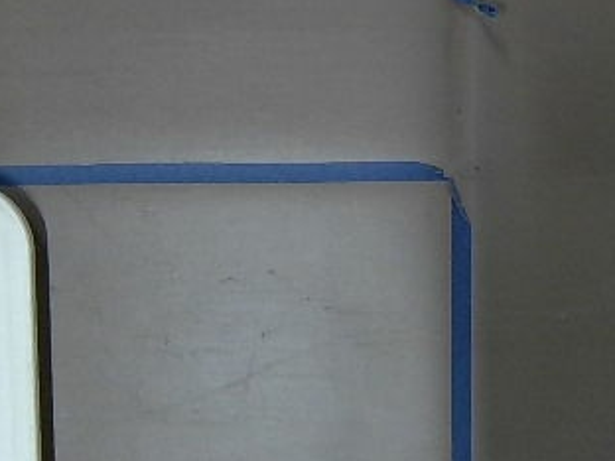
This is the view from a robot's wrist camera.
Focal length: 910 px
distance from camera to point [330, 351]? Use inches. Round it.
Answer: Close to 19 inches.
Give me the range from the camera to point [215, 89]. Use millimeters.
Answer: That's 463 millimeters.
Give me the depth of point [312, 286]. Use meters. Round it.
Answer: Somewhere near 0.47 meters.
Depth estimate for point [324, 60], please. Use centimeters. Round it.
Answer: 45 centimeters.
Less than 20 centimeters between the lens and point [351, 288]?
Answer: No.
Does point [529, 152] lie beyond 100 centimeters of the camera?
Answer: No.
